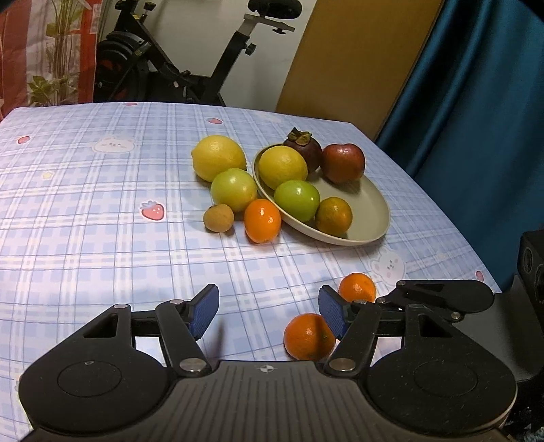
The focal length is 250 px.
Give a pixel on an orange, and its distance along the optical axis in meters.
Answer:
(262, 220), 0.236 meters

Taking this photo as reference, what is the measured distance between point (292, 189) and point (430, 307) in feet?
0.565

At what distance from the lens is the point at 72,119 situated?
315 millimetres

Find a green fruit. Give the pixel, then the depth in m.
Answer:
(234, 189), 0.244 m

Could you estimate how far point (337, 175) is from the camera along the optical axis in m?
0.345

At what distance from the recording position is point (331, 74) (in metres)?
0.589

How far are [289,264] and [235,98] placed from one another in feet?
4.094

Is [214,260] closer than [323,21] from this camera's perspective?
Yes

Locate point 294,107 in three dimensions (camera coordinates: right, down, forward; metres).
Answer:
(0.074, -0.356, 0.675)

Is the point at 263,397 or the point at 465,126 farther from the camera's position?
the point at 465,126

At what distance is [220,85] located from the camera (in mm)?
941

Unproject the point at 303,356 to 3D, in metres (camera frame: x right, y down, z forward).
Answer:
(0.025, 0.091, 0.167)

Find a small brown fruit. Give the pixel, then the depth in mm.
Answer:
(218,217), 233 mm

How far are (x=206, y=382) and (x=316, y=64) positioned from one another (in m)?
0.726

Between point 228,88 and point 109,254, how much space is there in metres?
1.270

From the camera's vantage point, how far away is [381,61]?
53.2 cm

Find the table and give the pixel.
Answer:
[84,204]

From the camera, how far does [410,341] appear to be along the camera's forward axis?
63 mm

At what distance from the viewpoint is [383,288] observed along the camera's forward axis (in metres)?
0.262

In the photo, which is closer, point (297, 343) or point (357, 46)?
point (297, 343)

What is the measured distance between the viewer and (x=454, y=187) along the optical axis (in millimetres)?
482
